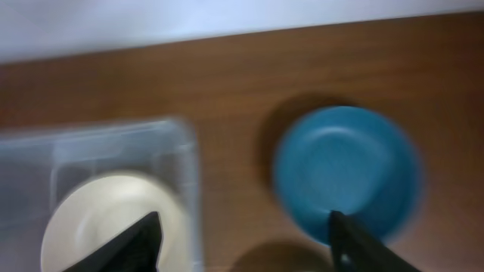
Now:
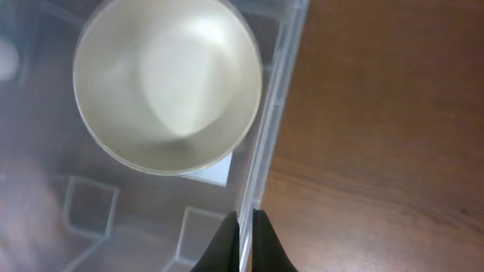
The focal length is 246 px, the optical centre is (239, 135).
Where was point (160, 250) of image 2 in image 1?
out of view
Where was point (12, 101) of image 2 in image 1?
out of view
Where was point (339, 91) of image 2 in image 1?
[263, 192]
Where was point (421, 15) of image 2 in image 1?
[304, 114]
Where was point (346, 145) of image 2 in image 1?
[283, 235]
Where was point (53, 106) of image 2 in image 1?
out of view
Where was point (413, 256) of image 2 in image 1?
out of view
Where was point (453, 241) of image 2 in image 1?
out of view
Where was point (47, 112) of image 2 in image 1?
out of view
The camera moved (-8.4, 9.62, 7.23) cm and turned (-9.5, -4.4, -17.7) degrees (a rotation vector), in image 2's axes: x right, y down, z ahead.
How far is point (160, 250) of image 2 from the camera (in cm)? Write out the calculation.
Match in image 1: out of view, so can't triangulate
Depth ~ 33.9 cm
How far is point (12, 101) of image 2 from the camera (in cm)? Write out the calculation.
Match in image 1: out of view, so can't triangulate
Depth ~ 36.4 cm
